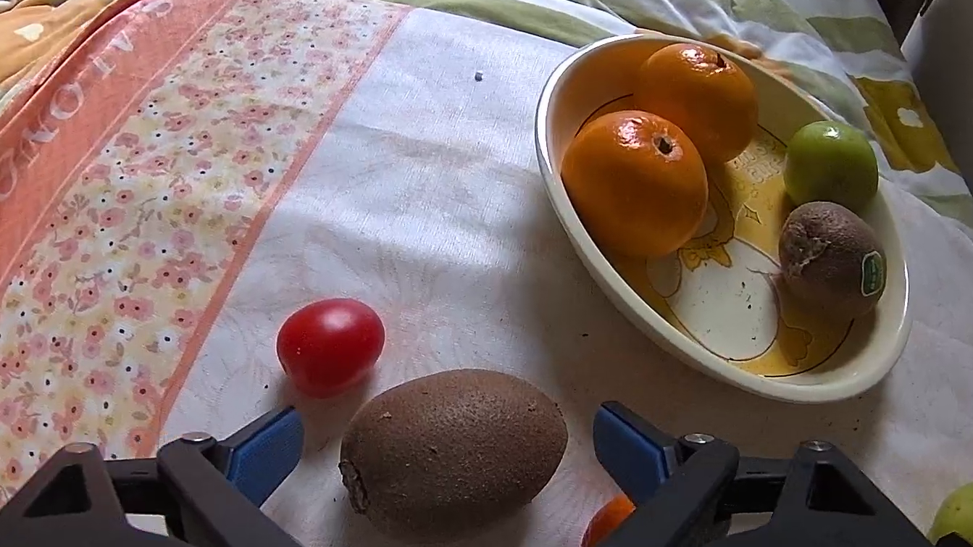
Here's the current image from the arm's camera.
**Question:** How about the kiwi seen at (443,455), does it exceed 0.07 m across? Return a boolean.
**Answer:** false

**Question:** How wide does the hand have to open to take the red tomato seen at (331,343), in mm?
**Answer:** 35 mm

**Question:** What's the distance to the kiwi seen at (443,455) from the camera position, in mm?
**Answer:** 138 mm

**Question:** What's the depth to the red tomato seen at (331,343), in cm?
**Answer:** 16.4 cm

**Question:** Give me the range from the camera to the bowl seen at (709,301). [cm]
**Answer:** 20.4 cm

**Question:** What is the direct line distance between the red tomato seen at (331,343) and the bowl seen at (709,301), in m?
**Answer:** 0.149 m

